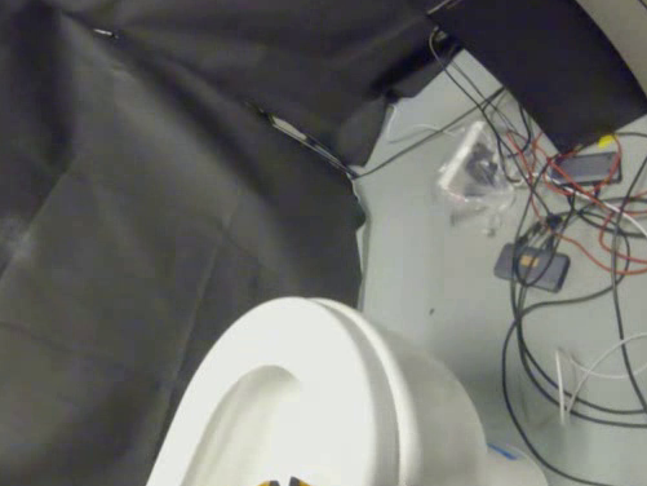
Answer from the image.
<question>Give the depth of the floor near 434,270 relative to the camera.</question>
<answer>around 700 millimeters</answer>
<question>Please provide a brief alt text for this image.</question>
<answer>White toilet beside black fabric and tangled cables</answer>
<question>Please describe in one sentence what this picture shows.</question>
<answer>The picture shows a white toilet beside a black fabric sheet, with tangled cables, small electronic devices and a clear plastic bag lying on a pale floor.</answer>
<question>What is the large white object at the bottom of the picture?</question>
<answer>A toilet</answer>
